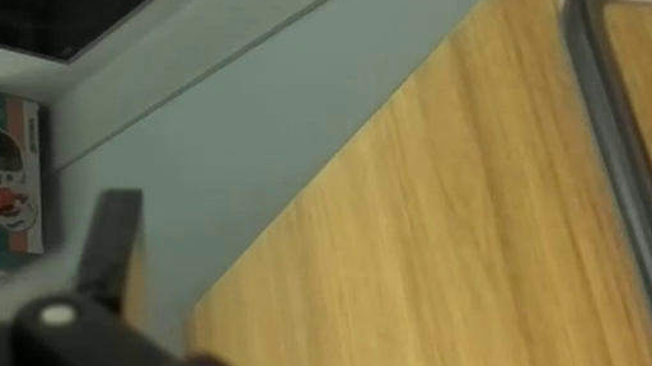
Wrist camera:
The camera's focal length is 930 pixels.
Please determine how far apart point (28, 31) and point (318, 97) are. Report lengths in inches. My estimate is 16.1 inches.
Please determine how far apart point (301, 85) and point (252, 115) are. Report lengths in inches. My estimate is 3.2 inches.
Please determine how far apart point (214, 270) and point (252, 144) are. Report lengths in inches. My estimate is 6.0 inches.
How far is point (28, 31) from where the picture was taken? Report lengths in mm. Depth: 1147 millimeters.
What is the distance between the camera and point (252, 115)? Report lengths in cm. 107.1 centimeters.
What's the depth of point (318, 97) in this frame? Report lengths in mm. Close to 1008 millimeters.
